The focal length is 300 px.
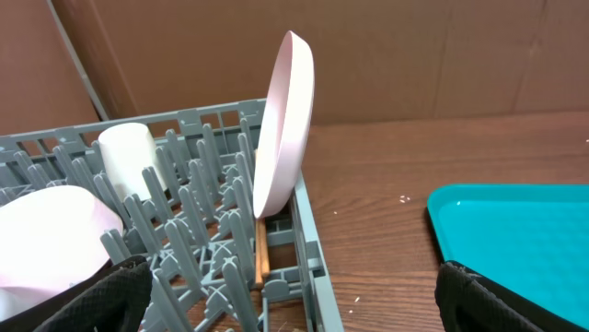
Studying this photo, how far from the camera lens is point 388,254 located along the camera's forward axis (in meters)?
0.309

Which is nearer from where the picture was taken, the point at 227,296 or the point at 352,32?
the point at 227,296

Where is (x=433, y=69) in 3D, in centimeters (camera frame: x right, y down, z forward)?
(24.9, -17.6, 53.7)

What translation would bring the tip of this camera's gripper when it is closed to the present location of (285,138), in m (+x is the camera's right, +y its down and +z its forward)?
(-0.006, -0.054, 0.124)

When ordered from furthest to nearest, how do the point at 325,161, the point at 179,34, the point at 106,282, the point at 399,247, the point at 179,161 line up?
the point at 179,34
the point at 325,161
the point at 179,161
the point at 399,247
the point at 106,282

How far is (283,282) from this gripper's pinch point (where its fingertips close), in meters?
0.172

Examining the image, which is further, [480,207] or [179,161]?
[179,161]

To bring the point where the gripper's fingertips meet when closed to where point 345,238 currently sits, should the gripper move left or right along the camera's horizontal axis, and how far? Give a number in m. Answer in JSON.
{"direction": "right", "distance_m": 0.057}

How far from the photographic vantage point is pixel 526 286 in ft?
0.849

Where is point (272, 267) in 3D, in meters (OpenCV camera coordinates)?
(-0.024, 0.104, 0.308)

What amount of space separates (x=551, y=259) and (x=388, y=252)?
0.485ft

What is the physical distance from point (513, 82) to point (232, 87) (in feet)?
1.741

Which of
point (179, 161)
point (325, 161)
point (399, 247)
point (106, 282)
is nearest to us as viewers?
point (106, 282)

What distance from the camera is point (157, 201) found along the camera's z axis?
0.349 meters

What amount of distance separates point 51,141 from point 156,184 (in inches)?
9.82

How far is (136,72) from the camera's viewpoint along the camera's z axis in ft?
2.098

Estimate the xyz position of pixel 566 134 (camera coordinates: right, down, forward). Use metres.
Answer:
(0.438, -0.053, 0.479)

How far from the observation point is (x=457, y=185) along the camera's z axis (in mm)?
365

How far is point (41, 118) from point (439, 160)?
760 mm

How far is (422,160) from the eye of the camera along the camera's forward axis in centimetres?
46.0

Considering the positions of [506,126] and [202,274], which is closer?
[202,274]

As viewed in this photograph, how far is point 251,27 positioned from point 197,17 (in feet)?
0.346

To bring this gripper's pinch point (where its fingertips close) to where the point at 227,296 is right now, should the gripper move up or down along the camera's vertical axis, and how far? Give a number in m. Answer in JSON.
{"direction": "down", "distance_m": 0.075}

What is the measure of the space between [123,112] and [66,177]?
307 mm

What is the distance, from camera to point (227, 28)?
1.829 feet

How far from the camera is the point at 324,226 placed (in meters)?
0.358

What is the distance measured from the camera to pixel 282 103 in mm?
353
